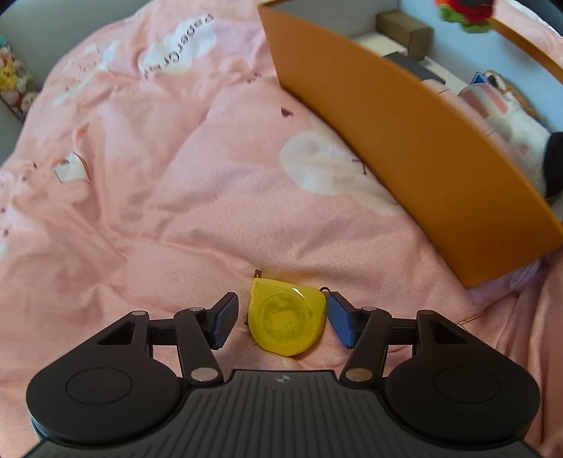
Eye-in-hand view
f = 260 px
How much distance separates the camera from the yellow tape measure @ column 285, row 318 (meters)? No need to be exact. 0.17 meters
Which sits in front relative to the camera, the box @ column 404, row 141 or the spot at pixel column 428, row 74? The box @ column 404, row 141
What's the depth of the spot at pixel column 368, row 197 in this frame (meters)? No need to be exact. 0.20 meters
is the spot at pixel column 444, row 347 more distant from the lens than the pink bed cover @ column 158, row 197 Nope
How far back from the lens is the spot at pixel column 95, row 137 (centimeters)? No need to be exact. 27 centimeters
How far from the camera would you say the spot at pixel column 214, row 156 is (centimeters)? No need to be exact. 21 centimeters
